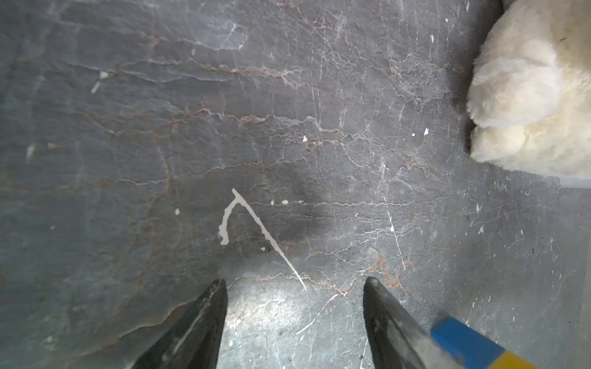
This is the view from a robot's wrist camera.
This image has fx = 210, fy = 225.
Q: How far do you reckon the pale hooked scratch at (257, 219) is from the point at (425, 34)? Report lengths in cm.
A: 18.3
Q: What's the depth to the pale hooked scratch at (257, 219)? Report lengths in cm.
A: 10.6
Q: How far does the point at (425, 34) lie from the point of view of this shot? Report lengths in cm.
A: 16.2
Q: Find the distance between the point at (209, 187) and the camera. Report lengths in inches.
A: 3.8
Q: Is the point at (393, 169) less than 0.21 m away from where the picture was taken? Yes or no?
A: yes
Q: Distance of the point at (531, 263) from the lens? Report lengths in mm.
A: 286
